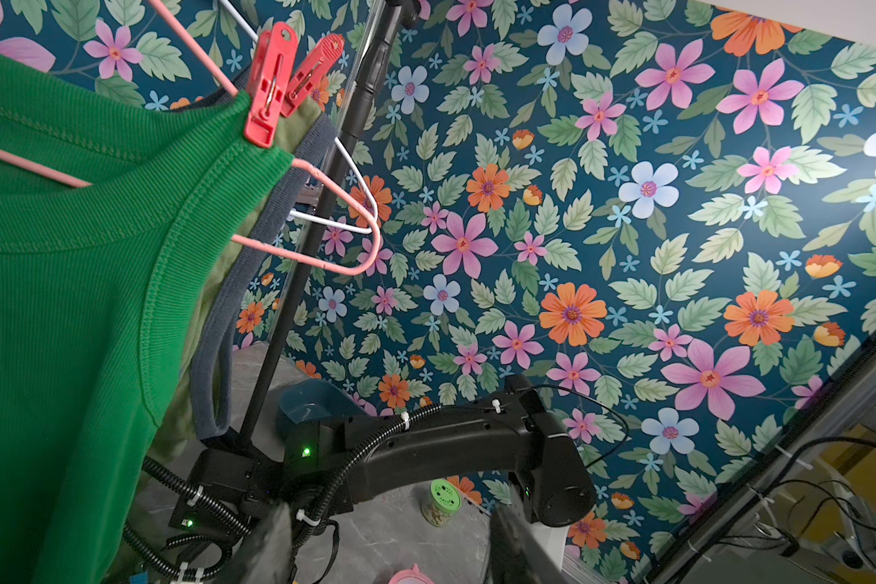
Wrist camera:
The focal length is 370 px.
Prompt: Say the move that gets the fingers lined up with the red clothespin at (x=275, y=52).
Response: Translate 5.8 centimetres to the left and 11.4 centimetres up.

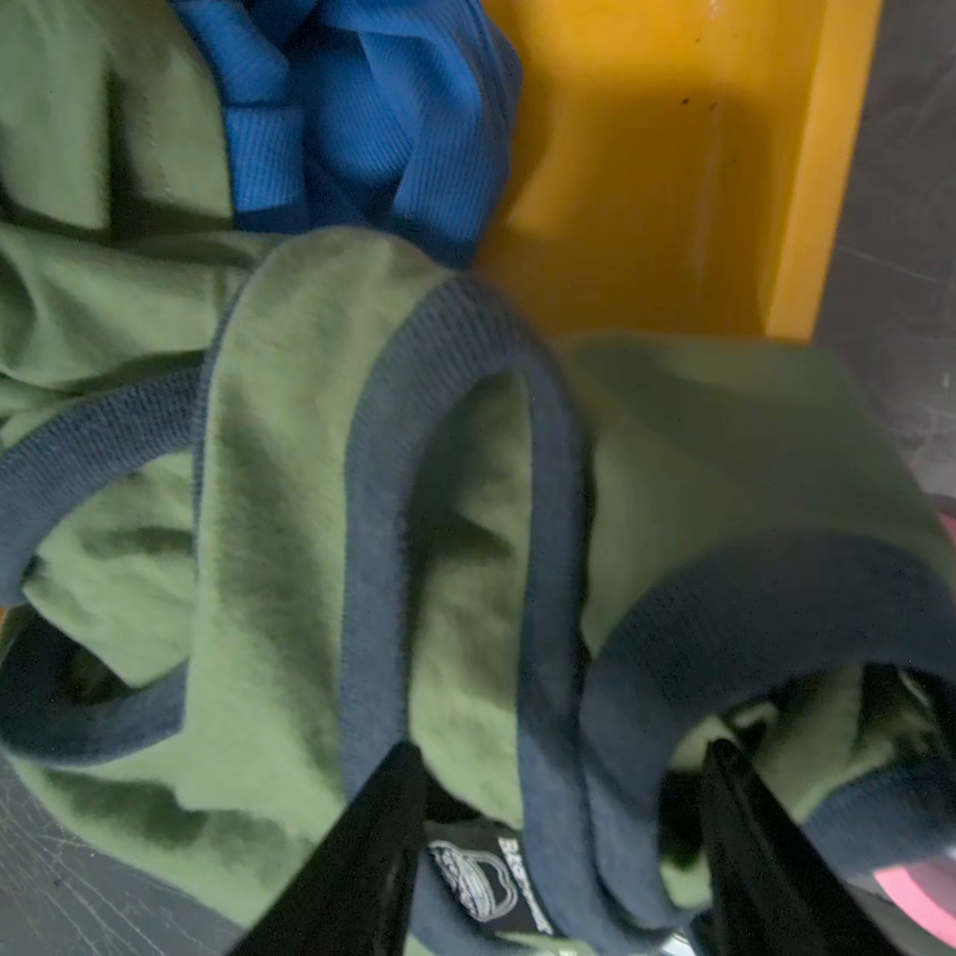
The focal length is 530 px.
Prompt: Say the move that gets the fingers lined up with the yellow basket at (x=668, y=217).
Response: Translate 3.4 centimetres to the right and 7.9 centimetres up.

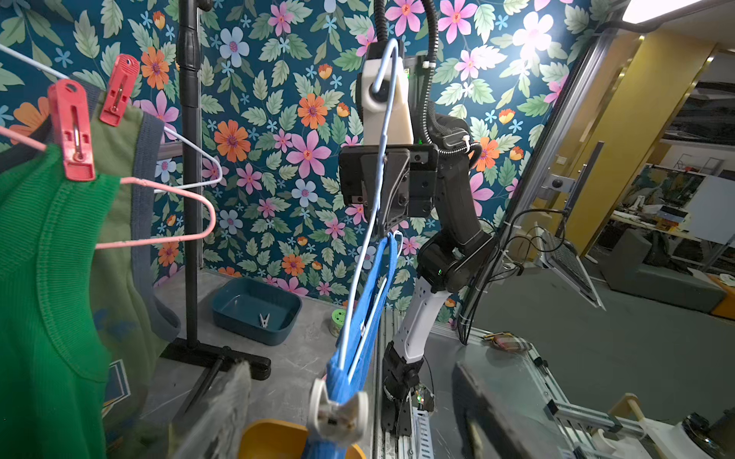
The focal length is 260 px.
Prompt: Say the move that gets the fingers lined up with the red clothespin at (x=126, y=69).
Response: Translate 19.1 centimetres to the left and 10.5 centimetres up.

